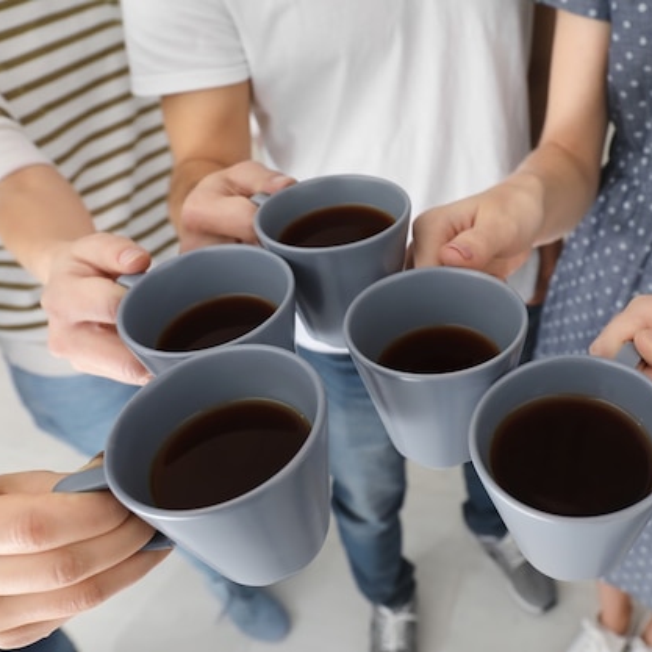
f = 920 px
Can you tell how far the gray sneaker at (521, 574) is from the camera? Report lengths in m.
1.57
